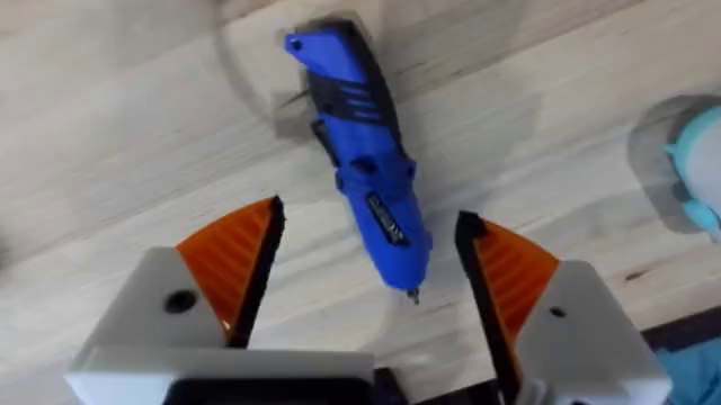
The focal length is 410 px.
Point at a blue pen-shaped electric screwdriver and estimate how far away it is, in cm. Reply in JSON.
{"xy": [356, 131], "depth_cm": 26.0}
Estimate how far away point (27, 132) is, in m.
0.285
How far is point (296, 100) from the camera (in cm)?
28.8
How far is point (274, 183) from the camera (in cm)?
31.4
